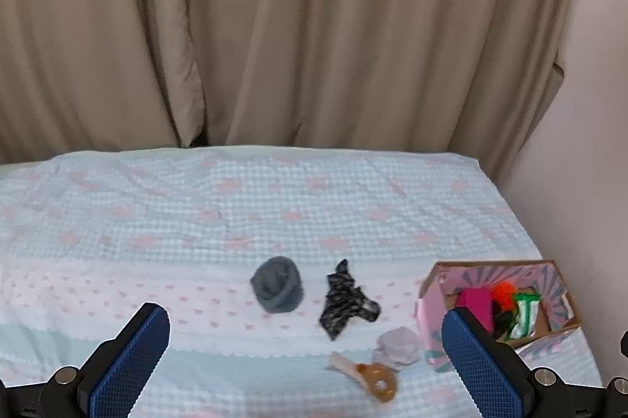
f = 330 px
- please estimate depth for the grey roll
Give it in inches. A rough figure will do.
= 22
- Tell me the width of the grey roll in the real world. Give it in inches. A rough figure will do.
= 3
- What depth does the camera see the orange pompom at (inches)? A rough figure will do.
= 22
